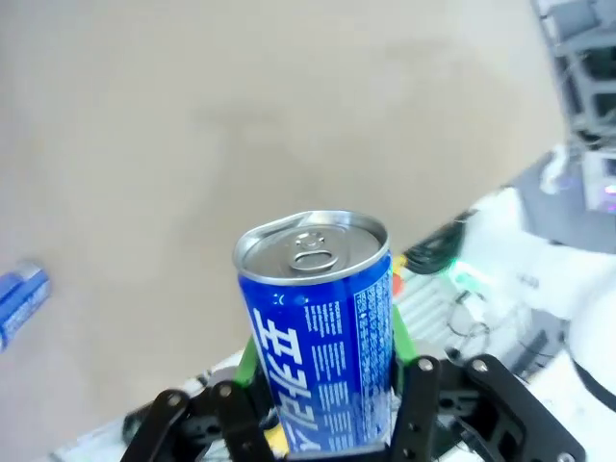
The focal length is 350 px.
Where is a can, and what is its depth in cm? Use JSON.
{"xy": [315, 269], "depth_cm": 9.7}
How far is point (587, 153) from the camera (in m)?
1.74
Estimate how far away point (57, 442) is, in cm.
34.7
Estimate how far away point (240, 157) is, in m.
0.34
